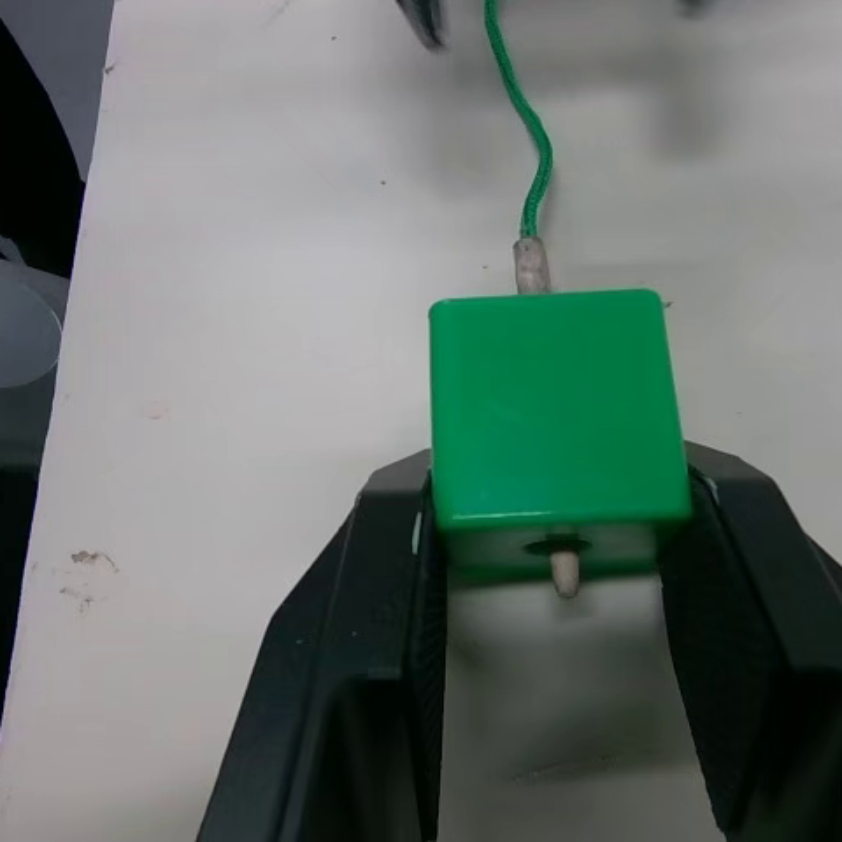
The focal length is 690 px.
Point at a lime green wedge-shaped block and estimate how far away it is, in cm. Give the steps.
Position in the image: (553, 393)
Edge pixels: (552, 296), (564, 548)
Size in pixels = √((564 − 552)² + (548 − 296)²) = 252 px
Actual size ≈ 3.0 cm
Distance from the camera = focal length × actual size ÷ size in pixels = 690 × 3.0 ÷ 252 = 8.2 cm
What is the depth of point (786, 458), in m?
0.105
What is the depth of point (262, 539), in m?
0.106
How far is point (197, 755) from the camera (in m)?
0.093
